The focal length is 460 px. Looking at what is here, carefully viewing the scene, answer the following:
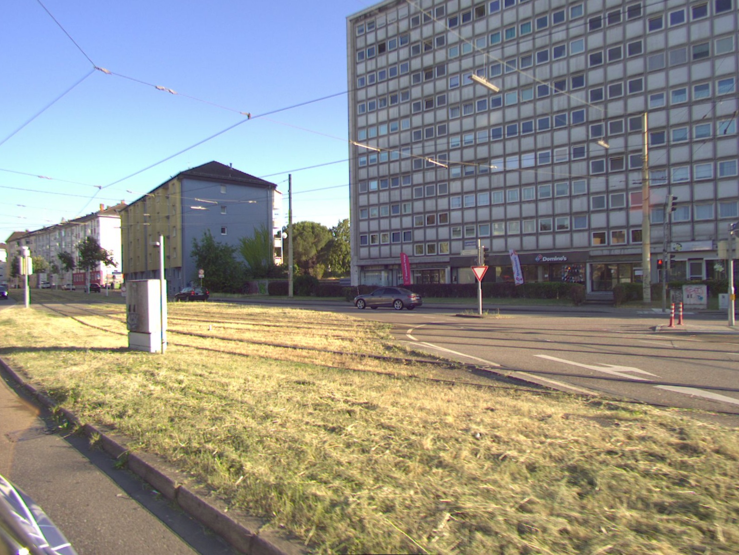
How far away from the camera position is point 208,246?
183 feet

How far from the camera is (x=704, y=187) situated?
33.0 m

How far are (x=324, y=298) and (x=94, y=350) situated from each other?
3471cm

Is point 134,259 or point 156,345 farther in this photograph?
point 134,259

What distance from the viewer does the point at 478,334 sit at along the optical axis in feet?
46.7

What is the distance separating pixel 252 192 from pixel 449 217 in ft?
108

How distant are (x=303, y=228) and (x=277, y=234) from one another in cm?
437

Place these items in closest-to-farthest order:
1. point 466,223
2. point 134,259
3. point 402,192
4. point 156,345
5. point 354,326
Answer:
point 156,345
point 354,326
point 466,223
point 402,192
point 134,259

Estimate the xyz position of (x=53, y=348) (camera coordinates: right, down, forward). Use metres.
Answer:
(-7.69, 1.69, 11.60)

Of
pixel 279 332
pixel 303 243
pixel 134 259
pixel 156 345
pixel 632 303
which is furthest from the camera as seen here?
pixel 134 259

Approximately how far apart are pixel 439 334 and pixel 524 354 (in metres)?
4.59

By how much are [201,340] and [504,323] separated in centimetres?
1153

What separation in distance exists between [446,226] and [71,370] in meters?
40.5

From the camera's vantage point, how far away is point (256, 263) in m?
66.6

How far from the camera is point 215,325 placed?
19.7 m

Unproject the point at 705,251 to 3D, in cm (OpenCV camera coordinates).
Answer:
(2508, -185, 3329)

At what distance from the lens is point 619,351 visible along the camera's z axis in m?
10.4

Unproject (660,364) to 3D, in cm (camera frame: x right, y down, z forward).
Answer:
(563, 163, 869)

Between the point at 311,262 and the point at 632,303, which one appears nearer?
the point at 632,303

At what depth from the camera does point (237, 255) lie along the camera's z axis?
6497cm

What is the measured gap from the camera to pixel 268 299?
50675 mm

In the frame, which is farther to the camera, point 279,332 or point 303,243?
point 303,243

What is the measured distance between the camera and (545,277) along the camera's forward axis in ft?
133
